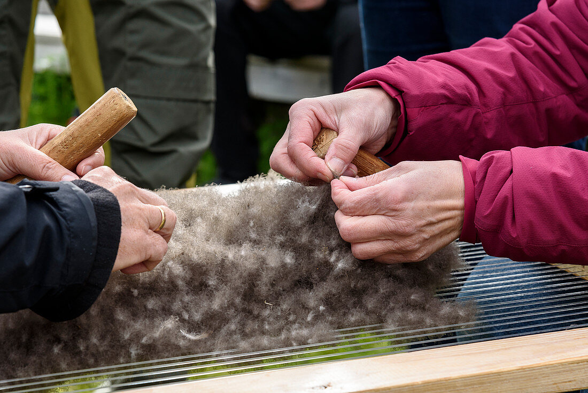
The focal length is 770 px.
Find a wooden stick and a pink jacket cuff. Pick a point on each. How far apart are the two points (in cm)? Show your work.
Wooden stick: at (90, 129), depth ~ 79.6 cm
Pink jacket cuff: at (469, 200), depth ~ 80.6 cm
Offset across the image ~ 40.1 cm
Depth offset = 80.6 - 79.6 = 1.0 cm
Total distance = sqrt(offset across the image**2 + depth offset**2) = sqrt(40.1**2 + 1.0**2) = 40.1 cm
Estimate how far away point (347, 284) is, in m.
0.814
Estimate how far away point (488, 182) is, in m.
0.797
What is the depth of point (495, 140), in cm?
95.4
